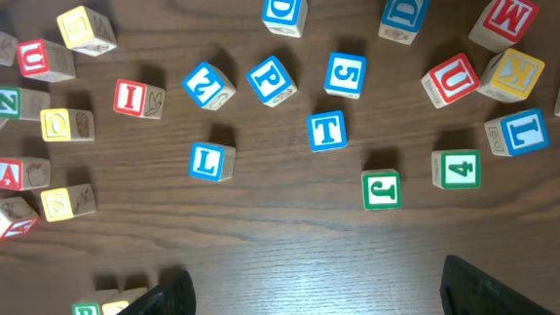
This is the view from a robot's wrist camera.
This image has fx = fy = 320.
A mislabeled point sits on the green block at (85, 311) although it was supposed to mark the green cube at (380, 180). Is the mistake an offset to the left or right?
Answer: Left
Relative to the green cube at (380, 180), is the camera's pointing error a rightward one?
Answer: No
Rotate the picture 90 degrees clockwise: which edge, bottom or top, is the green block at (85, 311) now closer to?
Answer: Top
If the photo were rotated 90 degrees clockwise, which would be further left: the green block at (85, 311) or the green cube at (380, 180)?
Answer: The green block
